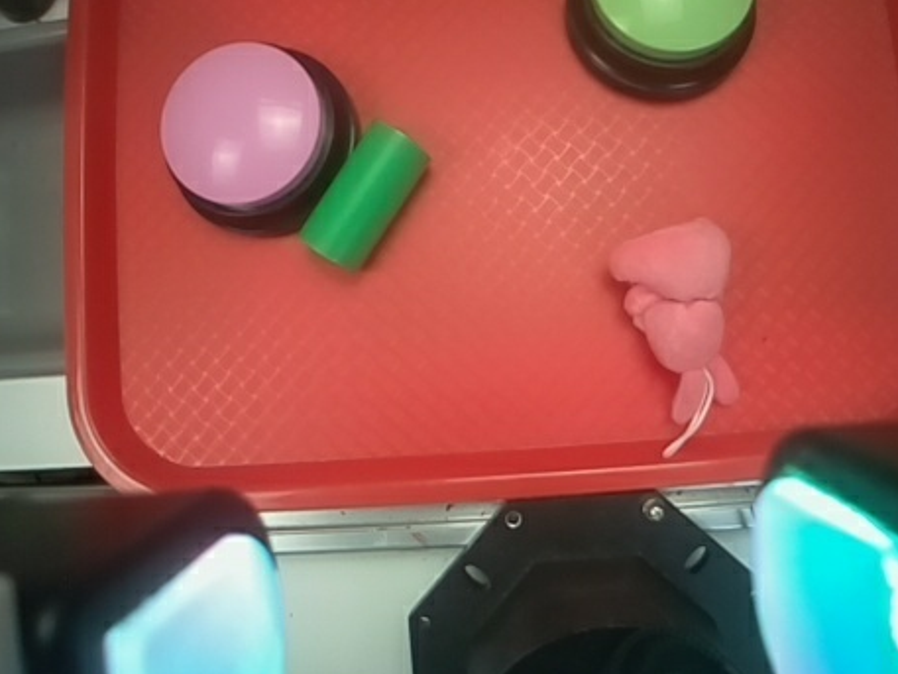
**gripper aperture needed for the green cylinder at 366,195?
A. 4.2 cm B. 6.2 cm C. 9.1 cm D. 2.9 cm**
D

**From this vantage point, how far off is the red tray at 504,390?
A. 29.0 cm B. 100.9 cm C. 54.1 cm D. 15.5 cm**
A

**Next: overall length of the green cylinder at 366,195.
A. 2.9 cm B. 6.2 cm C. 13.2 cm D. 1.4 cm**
B

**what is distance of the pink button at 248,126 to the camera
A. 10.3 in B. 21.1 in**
A

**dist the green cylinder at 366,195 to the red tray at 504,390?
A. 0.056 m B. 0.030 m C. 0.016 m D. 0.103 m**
D

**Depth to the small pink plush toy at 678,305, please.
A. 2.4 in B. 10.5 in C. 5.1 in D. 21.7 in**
B

